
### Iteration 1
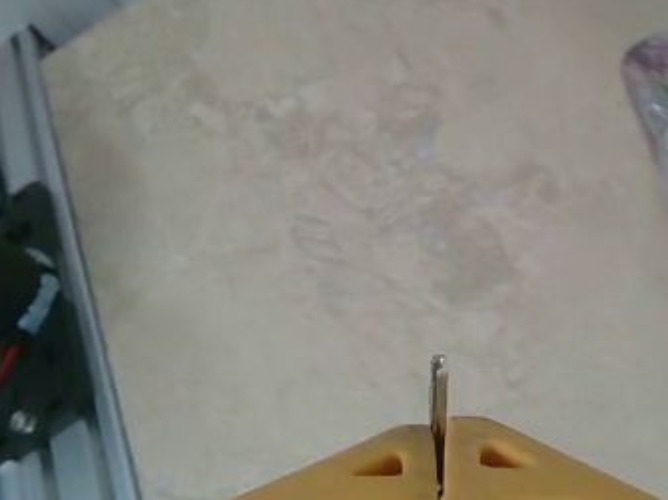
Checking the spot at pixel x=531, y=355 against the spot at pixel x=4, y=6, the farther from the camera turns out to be the spot at pixel x=4, y=6.

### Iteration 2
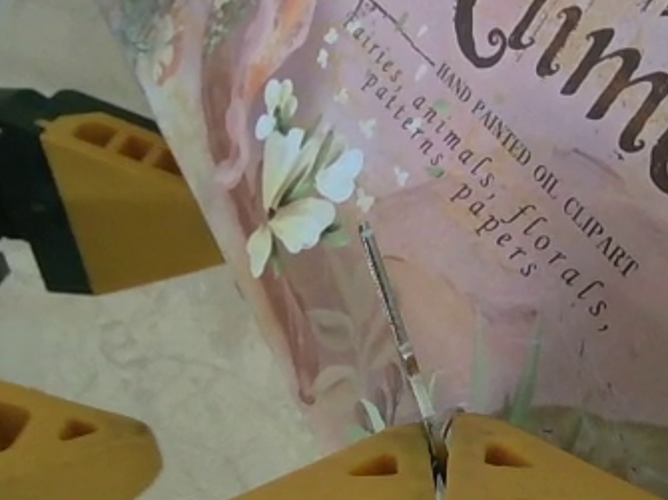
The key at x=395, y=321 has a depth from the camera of 11.7 cm.
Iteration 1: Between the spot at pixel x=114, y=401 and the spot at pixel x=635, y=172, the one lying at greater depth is the spot at pixel x=114, y=401.
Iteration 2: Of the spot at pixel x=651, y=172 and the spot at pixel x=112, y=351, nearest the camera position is the spot at pixel x=651, y=172.
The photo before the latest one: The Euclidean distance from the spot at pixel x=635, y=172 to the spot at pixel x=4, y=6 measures 57.9 cm.
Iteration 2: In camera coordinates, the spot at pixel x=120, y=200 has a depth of 22.9 cm.
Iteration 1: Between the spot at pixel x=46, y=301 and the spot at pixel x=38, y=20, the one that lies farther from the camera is the spot at pixel x=38, y=20.
